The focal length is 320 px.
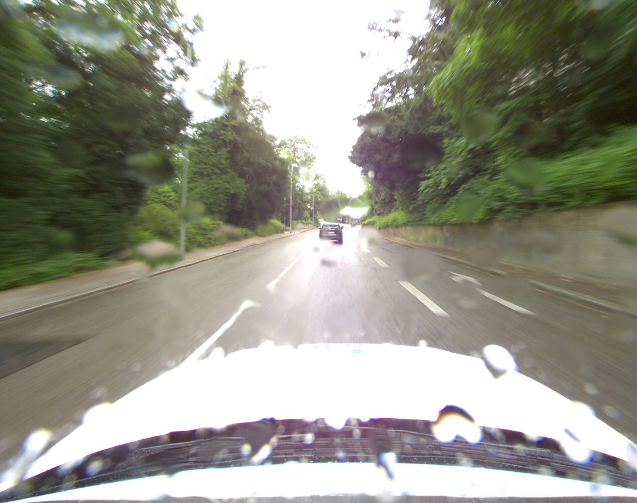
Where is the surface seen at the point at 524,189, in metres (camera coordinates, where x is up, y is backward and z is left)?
(1.93, -9.74, -6.54)

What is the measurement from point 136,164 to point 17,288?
585cm

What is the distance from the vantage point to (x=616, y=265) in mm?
6793

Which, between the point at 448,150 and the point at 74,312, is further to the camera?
the point at 448,150

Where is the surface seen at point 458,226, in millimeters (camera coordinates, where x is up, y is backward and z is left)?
(1260, -15936, -7111)

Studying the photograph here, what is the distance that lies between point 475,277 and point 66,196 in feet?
43.2

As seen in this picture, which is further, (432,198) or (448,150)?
(432,198)

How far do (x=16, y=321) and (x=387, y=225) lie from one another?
117 ft

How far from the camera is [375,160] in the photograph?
21220 millimetres

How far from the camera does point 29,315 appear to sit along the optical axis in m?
6.69

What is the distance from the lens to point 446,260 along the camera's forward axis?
42.4 feet

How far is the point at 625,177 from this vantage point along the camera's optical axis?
6187mm

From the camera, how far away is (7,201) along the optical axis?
8165 mm

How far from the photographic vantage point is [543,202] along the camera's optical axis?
9334 mm

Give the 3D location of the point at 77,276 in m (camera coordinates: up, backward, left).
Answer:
(-0.73, -10.43, 7.44)

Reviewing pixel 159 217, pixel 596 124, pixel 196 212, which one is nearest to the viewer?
pixel 596 124

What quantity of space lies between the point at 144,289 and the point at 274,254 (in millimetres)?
8098

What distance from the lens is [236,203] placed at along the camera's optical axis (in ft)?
89.4

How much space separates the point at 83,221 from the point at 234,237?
15905 millimetres

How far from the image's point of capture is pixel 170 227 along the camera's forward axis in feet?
55.5

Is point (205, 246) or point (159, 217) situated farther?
point (205, 246)

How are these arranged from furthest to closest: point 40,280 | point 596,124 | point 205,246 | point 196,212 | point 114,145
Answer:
point 196,212 → point 205,246 → point 114,145 → point 40,280 → point 596,124

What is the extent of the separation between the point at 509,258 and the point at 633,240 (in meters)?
4.84
